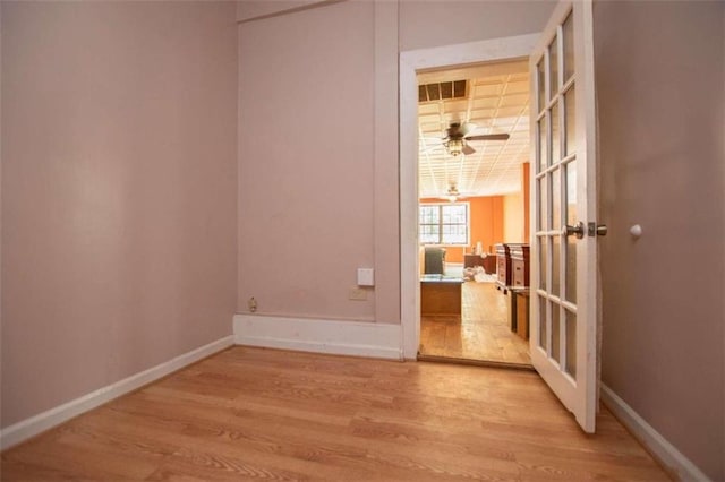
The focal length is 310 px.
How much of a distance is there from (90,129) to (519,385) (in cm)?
253

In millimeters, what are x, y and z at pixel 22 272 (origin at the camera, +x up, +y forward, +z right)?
(-123, 1231, -1344)

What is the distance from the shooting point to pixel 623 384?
1396 millimetres

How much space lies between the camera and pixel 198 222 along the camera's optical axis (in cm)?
208

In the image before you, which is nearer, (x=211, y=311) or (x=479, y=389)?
(x=479, y=389)

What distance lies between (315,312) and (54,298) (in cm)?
139

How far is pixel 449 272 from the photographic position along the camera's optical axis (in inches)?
272

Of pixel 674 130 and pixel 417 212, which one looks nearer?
pixel 674 130

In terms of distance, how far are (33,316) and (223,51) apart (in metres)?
2.02

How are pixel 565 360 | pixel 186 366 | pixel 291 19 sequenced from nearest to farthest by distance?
pixel 565 360 < pixel 186 366 < pixel 291 19

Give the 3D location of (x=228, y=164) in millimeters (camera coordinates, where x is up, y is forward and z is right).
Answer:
(573, 2336, -1005)

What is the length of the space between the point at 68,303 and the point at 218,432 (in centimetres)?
88

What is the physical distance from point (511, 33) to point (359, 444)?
2426 millimetres

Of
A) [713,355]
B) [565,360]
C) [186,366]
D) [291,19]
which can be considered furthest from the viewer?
[291,19]

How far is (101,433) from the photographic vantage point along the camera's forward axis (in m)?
1.28

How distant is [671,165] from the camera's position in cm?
112

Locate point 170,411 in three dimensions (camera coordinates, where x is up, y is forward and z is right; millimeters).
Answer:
(-792, 1449, -892)

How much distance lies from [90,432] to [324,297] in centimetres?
136

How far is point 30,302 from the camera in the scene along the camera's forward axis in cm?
126

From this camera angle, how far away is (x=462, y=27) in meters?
2.05

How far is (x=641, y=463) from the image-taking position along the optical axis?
1110 millimetres

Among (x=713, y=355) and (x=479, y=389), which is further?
(x=479, y=389)

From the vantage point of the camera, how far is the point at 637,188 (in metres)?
1.30
